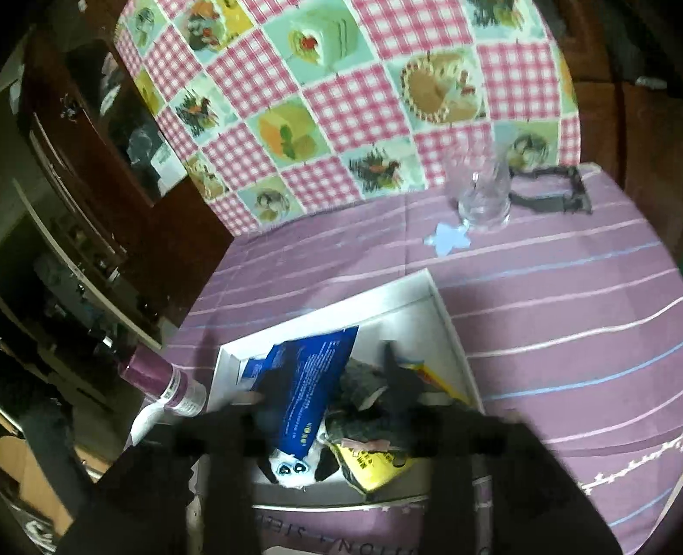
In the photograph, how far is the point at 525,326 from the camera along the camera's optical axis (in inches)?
7.72

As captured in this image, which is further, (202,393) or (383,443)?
(202,393)

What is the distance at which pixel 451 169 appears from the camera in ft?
0.90

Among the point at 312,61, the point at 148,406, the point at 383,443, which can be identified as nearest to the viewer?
the point at 383,443

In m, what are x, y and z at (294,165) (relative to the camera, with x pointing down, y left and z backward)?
(-0.199, 0.083, -0.440)

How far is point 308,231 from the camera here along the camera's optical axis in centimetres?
50.5

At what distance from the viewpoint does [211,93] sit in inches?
12.90

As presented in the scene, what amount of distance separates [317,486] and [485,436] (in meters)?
0.19

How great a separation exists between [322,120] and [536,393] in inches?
16.76

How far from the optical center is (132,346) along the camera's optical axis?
0.783 feet

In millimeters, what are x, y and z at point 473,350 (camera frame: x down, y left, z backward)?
(65, -117, -210)

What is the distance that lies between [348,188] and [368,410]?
40.2cm

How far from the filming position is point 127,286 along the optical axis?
6.288ft

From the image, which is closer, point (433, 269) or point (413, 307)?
point (413, 307)

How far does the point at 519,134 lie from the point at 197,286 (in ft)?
3.52

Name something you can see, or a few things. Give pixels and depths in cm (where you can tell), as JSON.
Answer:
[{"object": "yellow packet", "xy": [376, 468], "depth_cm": 15.5}, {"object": "black clip", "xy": [553, 190]}, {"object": "plush", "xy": [293, 468], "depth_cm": 16.7}, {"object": "clear glass", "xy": [484, 199]}, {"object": "blue packet", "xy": [315, 377], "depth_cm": 17.4}, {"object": "box", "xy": [408, 325], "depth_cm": 26.1}]

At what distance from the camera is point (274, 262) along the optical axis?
0.49 m

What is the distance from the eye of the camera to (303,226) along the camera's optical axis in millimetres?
527
